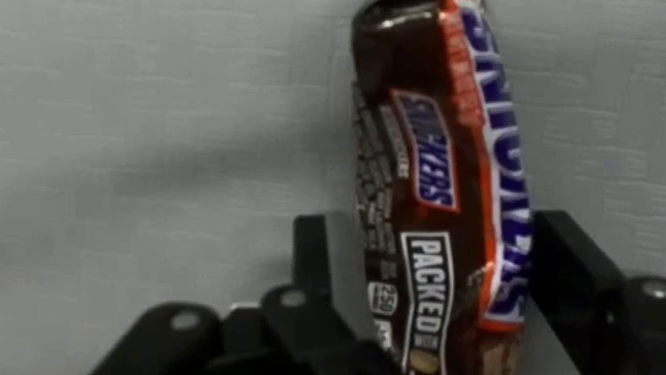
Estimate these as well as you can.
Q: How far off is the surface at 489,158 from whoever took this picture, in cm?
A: That's 14.3cm.
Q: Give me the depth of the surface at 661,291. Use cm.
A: Around 12.1cm.
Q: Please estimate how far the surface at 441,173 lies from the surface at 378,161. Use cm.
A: The distance is about 1.4cm.
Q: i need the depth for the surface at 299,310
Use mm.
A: That's 119mm.
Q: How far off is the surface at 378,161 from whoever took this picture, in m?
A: Looks like 0.155m.
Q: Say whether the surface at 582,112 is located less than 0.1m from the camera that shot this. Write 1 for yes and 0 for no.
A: 0
